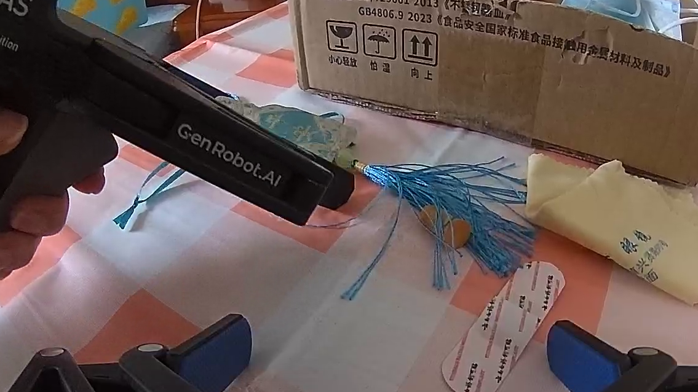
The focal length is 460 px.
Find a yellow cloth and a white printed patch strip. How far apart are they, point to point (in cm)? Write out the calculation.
Yellow cloth: at (650, 228), depth ~ 18.8 cm
White printed patch strip: at (476, 367), depth ~ 14.6 cm
Offset across the image ~ 10.0 cm
Depth offset = 18.8 - 14.6 = 4.2 cm
Total distance = sqrt(offset across the image**2 + depth offset**2) = sqrt(10.0**2 + 4.2**2) = 10.8 cm
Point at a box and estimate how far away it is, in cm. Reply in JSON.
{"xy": [510, 65], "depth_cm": 22.0}
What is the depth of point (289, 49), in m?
0.35
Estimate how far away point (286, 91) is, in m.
0.29
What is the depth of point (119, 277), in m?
0.17
